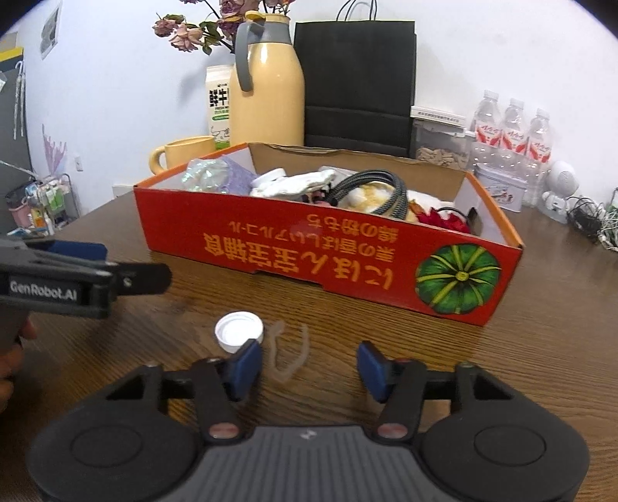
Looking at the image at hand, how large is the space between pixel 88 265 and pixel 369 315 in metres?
0.178

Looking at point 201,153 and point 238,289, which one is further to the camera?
point 201,153

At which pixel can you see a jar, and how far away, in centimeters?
[440, 142], 43.7 centimeters

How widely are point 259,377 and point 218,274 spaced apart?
0.111 m

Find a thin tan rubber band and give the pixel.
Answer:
[280,375]

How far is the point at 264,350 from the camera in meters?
0.172

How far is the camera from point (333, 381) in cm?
15.5

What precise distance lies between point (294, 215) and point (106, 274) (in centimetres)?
12.1

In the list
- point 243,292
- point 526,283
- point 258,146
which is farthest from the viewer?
point 258,146

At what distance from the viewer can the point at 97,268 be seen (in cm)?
11.0

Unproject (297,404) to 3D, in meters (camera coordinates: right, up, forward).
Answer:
(-0.006, -0.067, 0.142)

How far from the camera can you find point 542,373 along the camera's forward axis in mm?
148

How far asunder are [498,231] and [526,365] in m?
0.105

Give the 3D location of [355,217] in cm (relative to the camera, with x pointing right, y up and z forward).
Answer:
(2.8, 3.7, 17.3)

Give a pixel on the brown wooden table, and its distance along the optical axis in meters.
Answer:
(541, 366), 0.153 meters

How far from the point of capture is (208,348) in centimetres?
17.1

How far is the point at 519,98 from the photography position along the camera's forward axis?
1.310 feet

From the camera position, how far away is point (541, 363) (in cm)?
15.5

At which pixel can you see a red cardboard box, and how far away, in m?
[328, 251], 0.195 m

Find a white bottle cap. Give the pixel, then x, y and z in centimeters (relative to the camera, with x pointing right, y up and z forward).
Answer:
(240, 331), at (-4.3, -3.3, 17.3)

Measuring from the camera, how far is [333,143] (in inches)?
20.97

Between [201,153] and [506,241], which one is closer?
[506,241]
